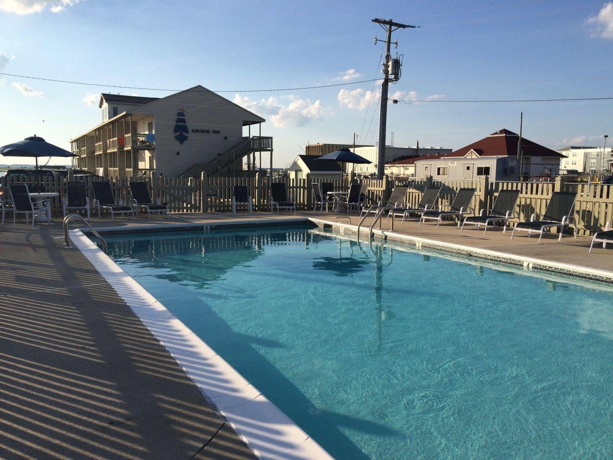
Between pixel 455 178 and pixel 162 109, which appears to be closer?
pixel 162 109

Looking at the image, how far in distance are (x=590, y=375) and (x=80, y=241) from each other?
26.7ft

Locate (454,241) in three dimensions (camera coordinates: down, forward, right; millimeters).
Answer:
(222, 9375, 2975)

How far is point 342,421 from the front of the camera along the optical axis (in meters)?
3.28

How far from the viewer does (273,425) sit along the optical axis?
250 centimetres

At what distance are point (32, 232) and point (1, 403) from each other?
27.6 ft

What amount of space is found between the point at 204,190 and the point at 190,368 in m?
12.4

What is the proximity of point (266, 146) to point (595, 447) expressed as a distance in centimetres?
2733

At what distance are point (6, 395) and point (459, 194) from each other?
11.3 metres

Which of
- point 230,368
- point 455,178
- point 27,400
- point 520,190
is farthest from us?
point 455,178

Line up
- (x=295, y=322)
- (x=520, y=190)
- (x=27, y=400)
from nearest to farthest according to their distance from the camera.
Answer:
(x=27, y=400), (x=295, y=322), (x=520, y=190)

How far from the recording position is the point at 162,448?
2.24 meters

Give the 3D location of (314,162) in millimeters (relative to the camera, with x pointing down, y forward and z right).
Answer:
(-6336, 43938, 781)

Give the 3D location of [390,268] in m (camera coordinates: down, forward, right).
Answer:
(0.67, 8.10, 1.46)

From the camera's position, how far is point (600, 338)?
15.8ft

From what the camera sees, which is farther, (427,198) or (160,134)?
(160,134)

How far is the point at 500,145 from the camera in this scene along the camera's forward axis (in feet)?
137

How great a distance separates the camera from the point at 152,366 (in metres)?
3.15

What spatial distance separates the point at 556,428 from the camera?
10.5 feet

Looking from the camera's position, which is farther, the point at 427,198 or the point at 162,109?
the point at 162,109

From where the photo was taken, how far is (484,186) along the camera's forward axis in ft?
40.3

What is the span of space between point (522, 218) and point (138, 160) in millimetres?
26982

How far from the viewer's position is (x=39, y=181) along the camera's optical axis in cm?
1295
